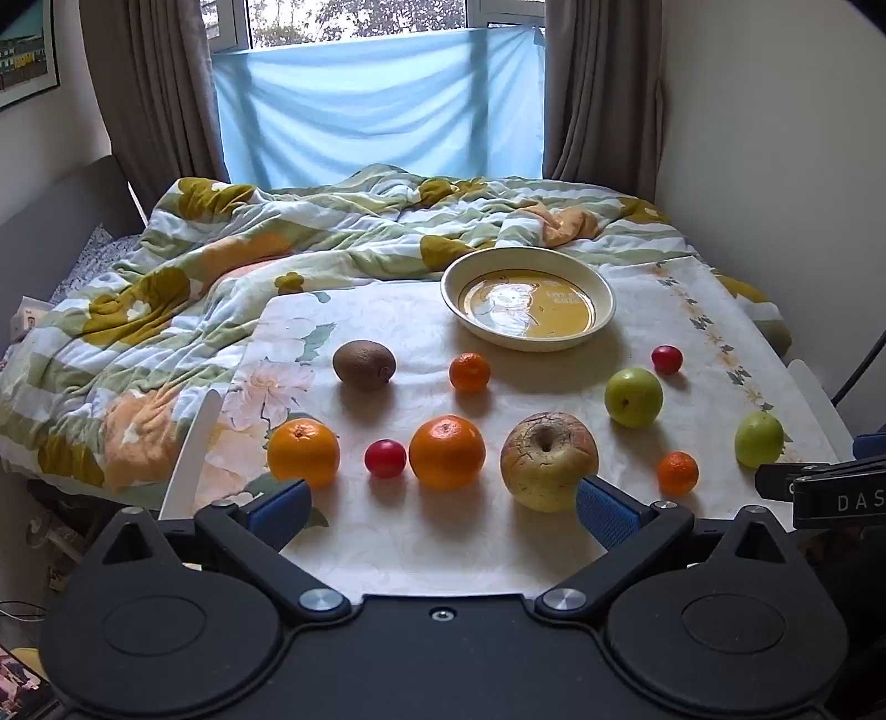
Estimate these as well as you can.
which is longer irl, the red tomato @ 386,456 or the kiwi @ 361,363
kiwi

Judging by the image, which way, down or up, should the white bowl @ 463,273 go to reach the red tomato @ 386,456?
down

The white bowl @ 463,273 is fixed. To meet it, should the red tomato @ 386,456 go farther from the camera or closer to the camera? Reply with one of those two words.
farther

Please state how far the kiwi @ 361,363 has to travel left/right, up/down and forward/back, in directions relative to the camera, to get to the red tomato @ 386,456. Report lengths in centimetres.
right by 2.9, down by 7.3 and back by 5.2

